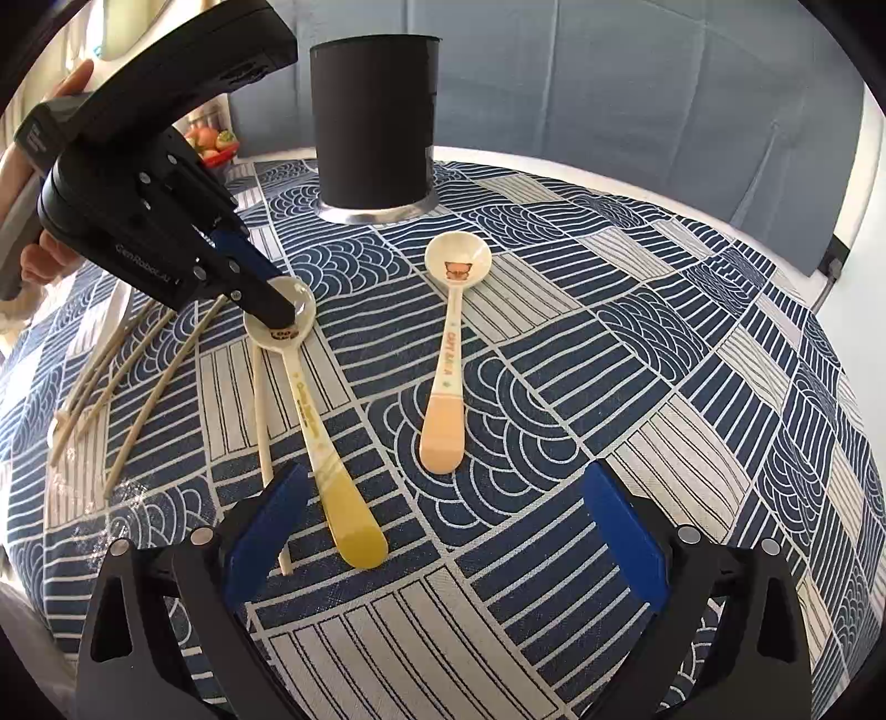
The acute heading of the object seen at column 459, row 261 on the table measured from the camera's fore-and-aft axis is 4 deg.
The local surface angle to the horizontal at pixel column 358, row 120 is 89 deg.
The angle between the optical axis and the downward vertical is 42 deg.
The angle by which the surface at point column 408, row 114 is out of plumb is 1 deg.
